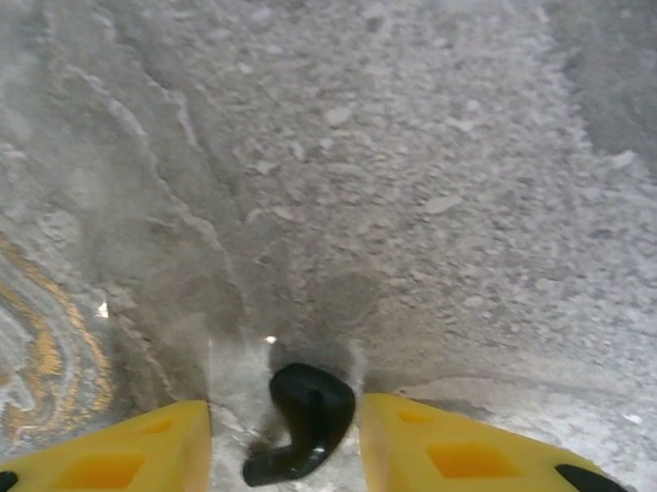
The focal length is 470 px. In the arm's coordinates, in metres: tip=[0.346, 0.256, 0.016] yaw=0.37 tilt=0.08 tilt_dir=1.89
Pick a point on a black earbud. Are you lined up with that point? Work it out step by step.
Black earbud: at (317, 403)
Where the gripper would land: (285, 418)
Error right in the picture ≈ 0.006 m
Error up in the picture ≈ 0.007 m
Picture right, in the arm's axes = (cos(yaw), sin(yaw)) = (cos(0.37), sin(0.37)) = (0.932, 0.362)
Picture up, in the arm's axes = (-sin(yaw), cos(yaw)) = (-0.362, 0.932)
Move = error right · picture right + error up · picture up = 0.006 · (0.932, 0.362) + 0.007 · (-0.362, 0.932) = (0.003, 0.009) m
New position = tip + move = (0.346, 0.256) + (0.003, 0.009) = (0.349, 0.265) m
Distance to move = √(0.003² + 0.009²) = 0.009 m
Lined up (within 0.02 m)? 0.009 < 0.02, so yes
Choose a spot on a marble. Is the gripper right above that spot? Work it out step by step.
Marble: at (188, 173)
Where the gripper would land: (285, 418)
Error right in the picture ≈ -0.014 m
Error up in the picture ≈ 0.049 m
Picture right, in the arm's axes = (cos(yaw), sin(yaw)) = (cos(0.37), sin(0.37)) = (0.932, 0.362)
Picture up, in the arm's axes = (-sin(yaw), cos(yaw)) = (-0.362, 0.932)
Move = error right · picture right + error up · picture up = -0.014 · (0.932, 0.362) + 0.049 · (-0.362, 0.932) = (-0.031, 0.041) m
New position = tip + move = (0.346, 0.256) + (-0.031, 0.041) = (0.315, 0.297) m
Distance to move = √((-0.031)² + 0.041²) = 0.051 m
Lined up (within 0.02 m)? 0.051 ≥ 0.02, so no
